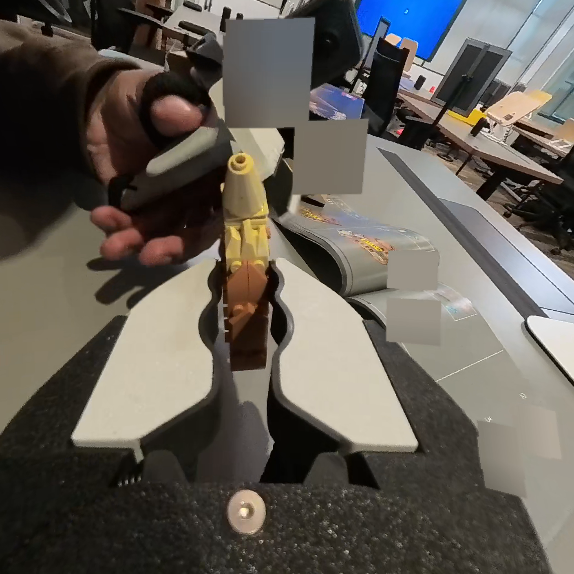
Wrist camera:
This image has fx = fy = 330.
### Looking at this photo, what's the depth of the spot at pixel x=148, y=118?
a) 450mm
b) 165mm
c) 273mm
b

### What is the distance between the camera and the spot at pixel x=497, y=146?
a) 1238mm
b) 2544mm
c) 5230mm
b

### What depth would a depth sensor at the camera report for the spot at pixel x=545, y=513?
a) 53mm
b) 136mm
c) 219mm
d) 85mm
c

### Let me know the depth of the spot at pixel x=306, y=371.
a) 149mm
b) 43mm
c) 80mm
c

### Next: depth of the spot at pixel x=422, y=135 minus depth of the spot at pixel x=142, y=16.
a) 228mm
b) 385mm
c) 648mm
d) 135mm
c

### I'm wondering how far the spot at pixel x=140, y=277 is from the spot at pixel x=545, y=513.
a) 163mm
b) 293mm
b

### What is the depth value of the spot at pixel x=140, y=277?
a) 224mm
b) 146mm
a

